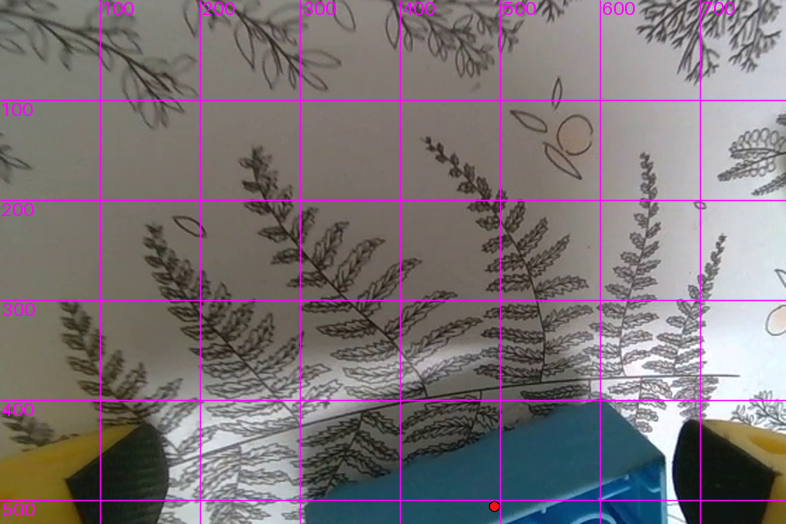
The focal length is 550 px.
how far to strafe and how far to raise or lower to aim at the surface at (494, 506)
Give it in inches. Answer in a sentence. The planar move that aligns the end effector with the surface at (494, 506) is 0.5 inches right and 0.4 inches down.
